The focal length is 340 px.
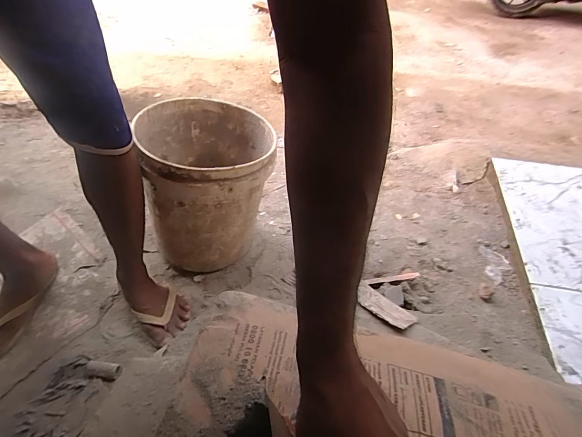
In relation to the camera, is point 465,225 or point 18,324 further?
point 465,225

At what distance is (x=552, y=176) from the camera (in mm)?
1098

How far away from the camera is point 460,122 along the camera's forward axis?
1917 mm

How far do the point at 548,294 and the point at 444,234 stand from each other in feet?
0.938

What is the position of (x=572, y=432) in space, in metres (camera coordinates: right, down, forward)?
(0.343, 0.261, 0.420)

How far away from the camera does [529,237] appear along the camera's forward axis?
0.963 meters

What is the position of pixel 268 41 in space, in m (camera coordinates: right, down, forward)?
(-0.150, -1.185, 2.314)

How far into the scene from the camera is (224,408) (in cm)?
36.5

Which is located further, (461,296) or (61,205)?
(61,205)

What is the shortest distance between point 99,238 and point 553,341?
1.125 m

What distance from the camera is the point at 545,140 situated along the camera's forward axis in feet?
5.228

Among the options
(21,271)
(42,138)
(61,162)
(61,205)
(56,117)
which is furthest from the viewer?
(42,138)

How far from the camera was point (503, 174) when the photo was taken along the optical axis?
111.7cm

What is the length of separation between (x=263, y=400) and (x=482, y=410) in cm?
26.8

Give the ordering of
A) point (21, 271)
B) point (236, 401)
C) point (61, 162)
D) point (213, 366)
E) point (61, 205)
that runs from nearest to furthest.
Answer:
point (236, 401) → point (213, 366) → point (21, 271) → point (61, 205) → point (61, 162)

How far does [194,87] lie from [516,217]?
1.742 m

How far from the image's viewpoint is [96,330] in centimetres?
78.0

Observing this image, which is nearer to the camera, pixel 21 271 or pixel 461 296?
pixel 21 271

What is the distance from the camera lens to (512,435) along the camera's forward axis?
402mm

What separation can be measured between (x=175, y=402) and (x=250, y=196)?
0.468 m

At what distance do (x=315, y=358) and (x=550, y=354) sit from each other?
30.06 inches

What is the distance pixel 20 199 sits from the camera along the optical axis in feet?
3.438

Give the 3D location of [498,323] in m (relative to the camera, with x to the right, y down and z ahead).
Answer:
(0.494, 0.250, 0.819)
